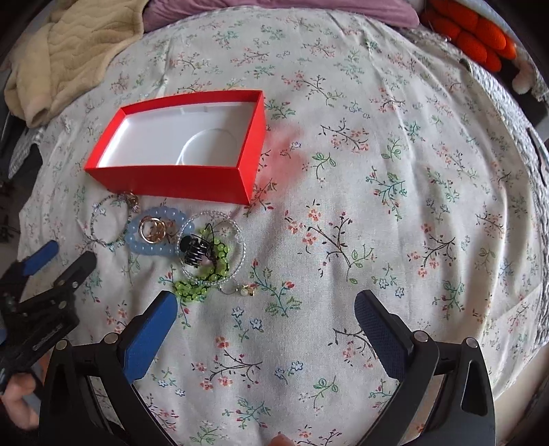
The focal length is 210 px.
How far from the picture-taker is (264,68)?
0.237 metres

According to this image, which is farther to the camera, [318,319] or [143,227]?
[143,227]

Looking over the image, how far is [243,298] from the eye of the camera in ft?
0.549

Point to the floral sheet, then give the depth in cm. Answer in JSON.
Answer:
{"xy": [377, 206], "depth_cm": 17.4}

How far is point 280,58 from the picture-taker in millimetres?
240

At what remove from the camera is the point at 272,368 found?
143mm

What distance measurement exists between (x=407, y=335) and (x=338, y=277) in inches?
3.91

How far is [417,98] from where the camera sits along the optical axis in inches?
7.93

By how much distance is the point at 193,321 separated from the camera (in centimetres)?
16.2

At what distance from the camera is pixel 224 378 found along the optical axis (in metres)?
0.143

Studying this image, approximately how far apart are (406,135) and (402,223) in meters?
0.114

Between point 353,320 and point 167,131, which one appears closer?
point 353,320

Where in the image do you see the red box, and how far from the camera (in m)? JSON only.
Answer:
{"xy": [178, 178], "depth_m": 0.156}

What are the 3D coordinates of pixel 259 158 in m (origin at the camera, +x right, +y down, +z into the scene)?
(-0.009, -0.073, 0.201)

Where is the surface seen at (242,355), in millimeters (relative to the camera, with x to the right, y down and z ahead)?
(-21, 102, 151)

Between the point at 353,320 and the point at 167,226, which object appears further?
the point at 167,226

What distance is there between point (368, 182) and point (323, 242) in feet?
0.249

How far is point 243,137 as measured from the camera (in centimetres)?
16.7

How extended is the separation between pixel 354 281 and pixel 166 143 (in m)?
0.211
